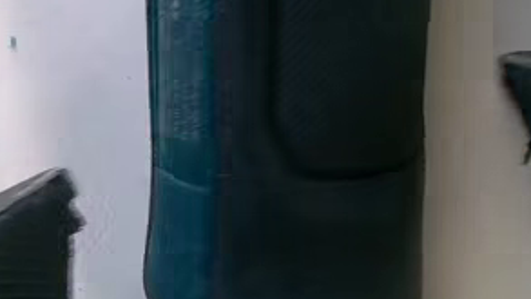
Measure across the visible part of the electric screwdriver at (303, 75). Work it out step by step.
Actual span ≈ 3.5 cm
Opposite edges: (151, 75), (423, 75)
Apparent span = 423 − 151 = 272 px
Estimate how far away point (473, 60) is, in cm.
10.5
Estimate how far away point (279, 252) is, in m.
0.089
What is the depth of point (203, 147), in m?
0.088
